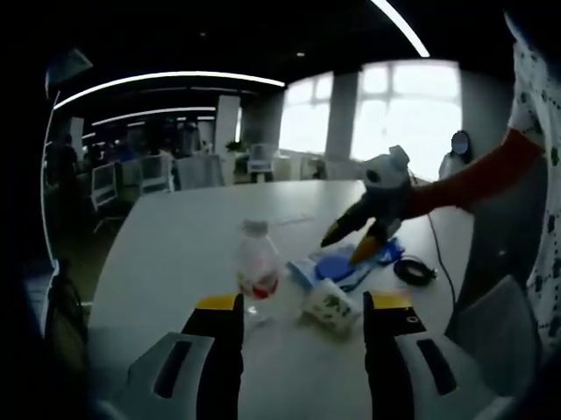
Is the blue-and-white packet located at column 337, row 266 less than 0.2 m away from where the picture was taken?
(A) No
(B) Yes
(A)
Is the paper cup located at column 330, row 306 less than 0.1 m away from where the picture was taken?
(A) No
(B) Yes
(A)
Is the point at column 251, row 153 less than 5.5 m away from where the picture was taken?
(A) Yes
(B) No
(A)
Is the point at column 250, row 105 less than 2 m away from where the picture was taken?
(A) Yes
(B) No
(B)
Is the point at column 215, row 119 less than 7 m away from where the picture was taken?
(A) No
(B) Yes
(B)
